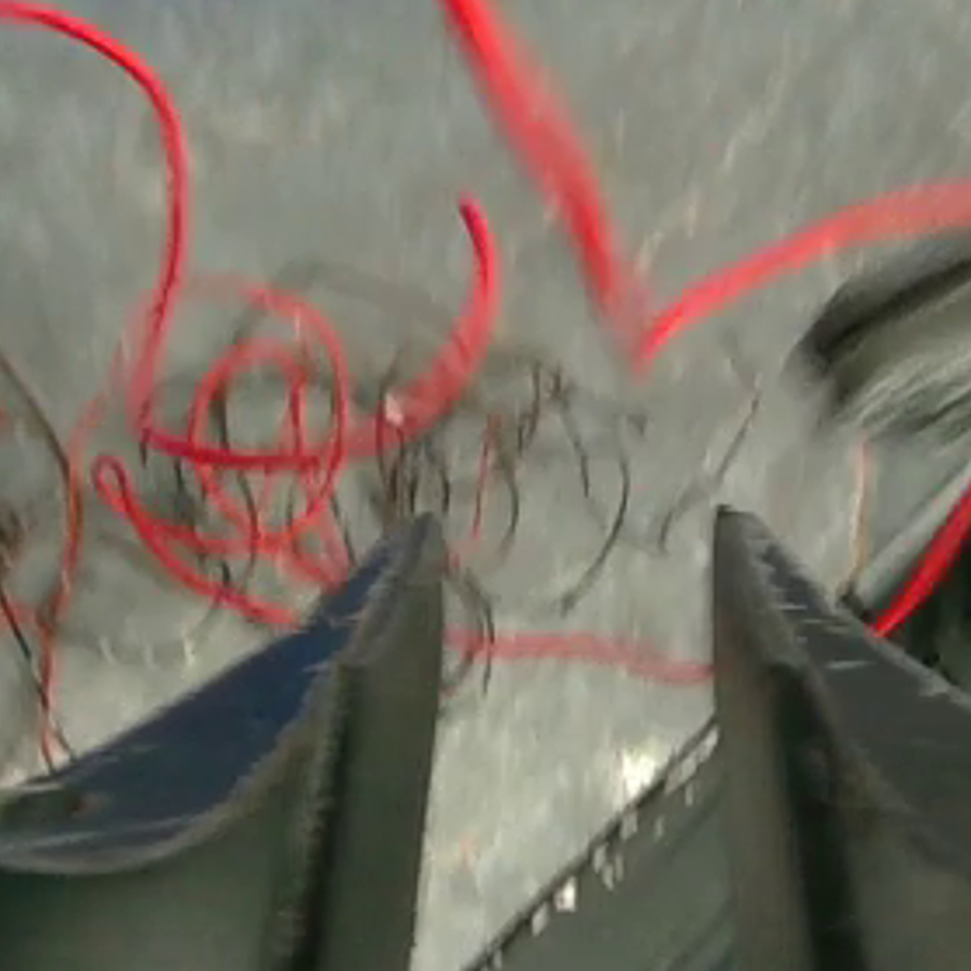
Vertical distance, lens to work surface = 37.3cm
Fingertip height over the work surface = 25.1cm
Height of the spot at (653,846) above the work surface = 0.0cm
